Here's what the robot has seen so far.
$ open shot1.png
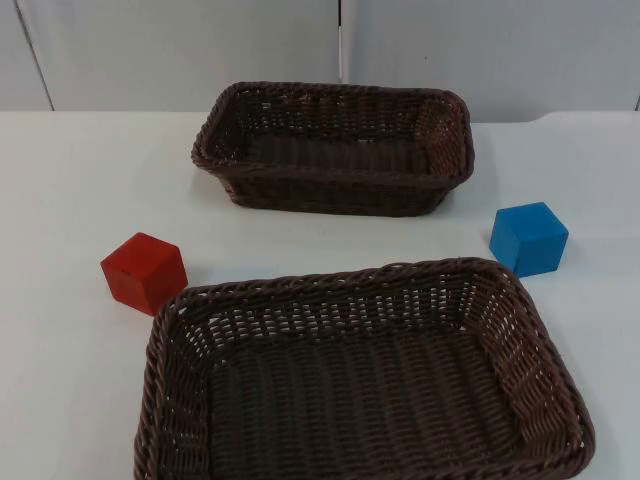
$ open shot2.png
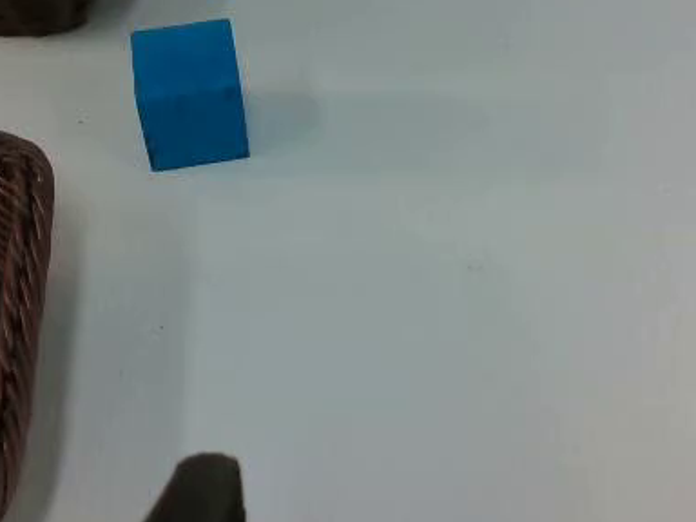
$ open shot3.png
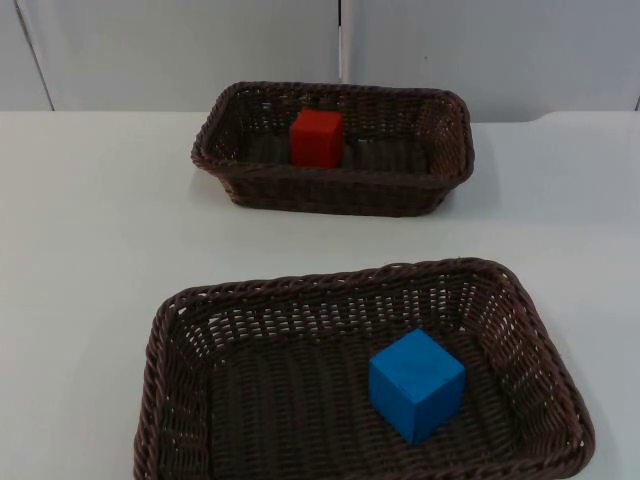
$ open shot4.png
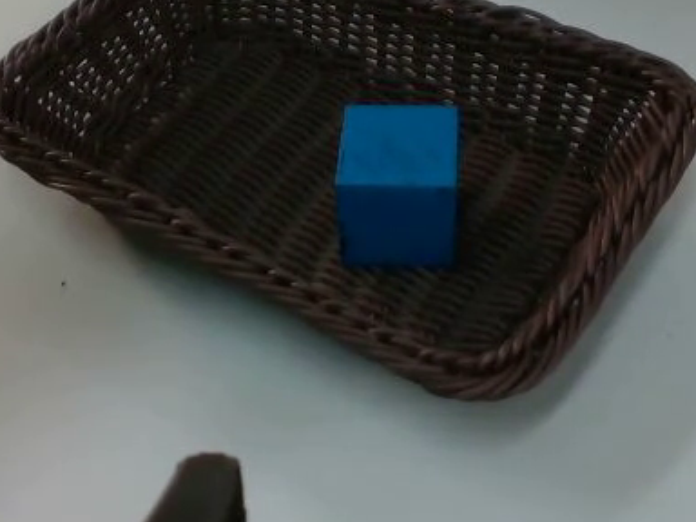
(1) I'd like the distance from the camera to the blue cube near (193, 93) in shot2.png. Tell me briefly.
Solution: Estimated at 49.6 cm.
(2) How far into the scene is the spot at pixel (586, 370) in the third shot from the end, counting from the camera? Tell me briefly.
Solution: About 45.7 cm from the camera.
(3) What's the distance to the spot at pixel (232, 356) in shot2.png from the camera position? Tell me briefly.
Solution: About 46.4 cm.
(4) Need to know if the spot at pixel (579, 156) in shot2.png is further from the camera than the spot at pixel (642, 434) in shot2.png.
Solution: Yes
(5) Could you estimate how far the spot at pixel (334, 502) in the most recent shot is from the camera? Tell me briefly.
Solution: Approximately 42.5 cm.
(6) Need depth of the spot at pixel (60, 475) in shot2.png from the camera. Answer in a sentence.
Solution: I'd say 43.2 cm.
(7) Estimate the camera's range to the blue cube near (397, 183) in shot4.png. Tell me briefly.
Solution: 44.4 cm, roughly.
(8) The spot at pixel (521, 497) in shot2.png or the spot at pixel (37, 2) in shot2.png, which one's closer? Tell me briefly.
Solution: the spot at pixel (521, 497) in shot2.png
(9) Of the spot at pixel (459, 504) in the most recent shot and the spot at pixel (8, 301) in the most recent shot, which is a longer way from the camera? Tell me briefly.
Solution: The spot at pixel (8, 301) in the most recent shot.
